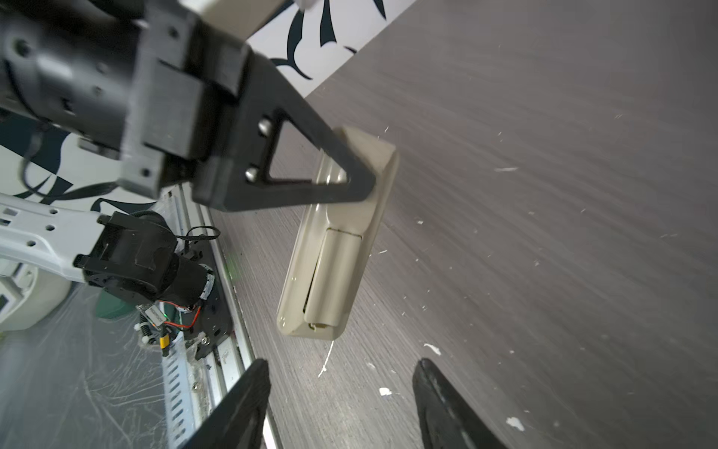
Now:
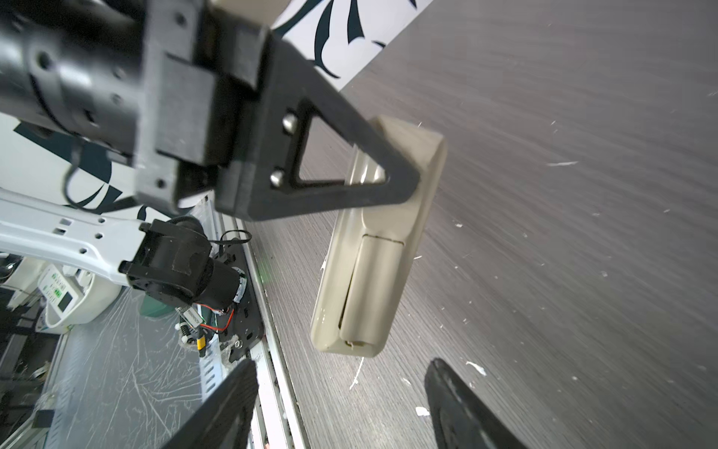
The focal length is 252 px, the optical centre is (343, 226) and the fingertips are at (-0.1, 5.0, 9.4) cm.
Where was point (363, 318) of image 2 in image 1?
[326, 302]
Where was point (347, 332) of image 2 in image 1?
[311, 316]
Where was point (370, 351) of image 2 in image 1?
[332, 333]
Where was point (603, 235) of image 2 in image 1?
[536, 230]
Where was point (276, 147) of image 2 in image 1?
[251, 147]
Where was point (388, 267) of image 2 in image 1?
[348, 257]
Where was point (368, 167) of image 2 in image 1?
[332, 169]
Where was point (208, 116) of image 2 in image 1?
[194, 117]
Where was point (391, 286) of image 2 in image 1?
[351, 274]
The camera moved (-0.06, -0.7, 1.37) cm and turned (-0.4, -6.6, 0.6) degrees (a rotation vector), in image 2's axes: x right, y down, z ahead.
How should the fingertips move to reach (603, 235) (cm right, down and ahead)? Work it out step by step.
Same point in image 1: (536, 230)
Lens distortion: small
Corrected for the turn = (536, 230) rotated by (0.4, 6.6, -0.6) degrees = (587, 226)
Parallax in x = 587 - 603 = -16 px
Pixels from centre = 587 - 343 = 244 px
Depth = (focal length * move right - pixels from centre * move ahead) / parallax = (252 * (-0.06) - 244 * 1.37) / (-16) = (-15.12 - 334.28) / (-16) = -349.4 / (-16) = 21.8 cm
Right of the camera ≈ 22.7 cm
Down from the camera ≈ 0.7 cm
From the fingertips = (right, down, depth) - fingertips = (22.7, 0.7, 21.8) - (-0.1, 5.0, 9.4) = (22.8, -4.3, 12.4) cm
Is that point where the fingertips would close? no
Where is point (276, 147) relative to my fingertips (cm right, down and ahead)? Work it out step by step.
Same point in image 1: (251, 147)
Lens distortion: small
Corrected for the turn = (251, 147) rotated by (0.4, 6.6, -0.6) degrees = (282, 149)
Parallax in x = 282 - 276 = 6 px, too small to triangulate
Estimated depth ≈ 10.4 cm
Right of the camera ≈ -2.8 cm
Down from the camera ≈ -3.1 cm
From the fingertips = (right, down, depth) - fingertips = (-2.8, -3.1, 10.4) - (-0.1, 5.0, 9.4) = (-2.7, -8.1, 1.0) cm
Is that point where the fingertips would close? no
